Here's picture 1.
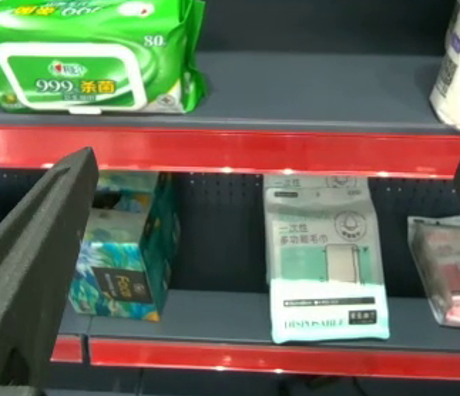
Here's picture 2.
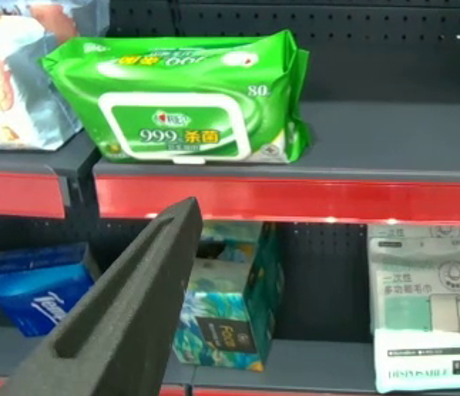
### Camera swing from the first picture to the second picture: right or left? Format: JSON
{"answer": "left"}

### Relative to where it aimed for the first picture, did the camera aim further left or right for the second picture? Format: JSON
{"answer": "left"}

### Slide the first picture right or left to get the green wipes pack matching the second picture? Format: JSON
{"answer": "right"}

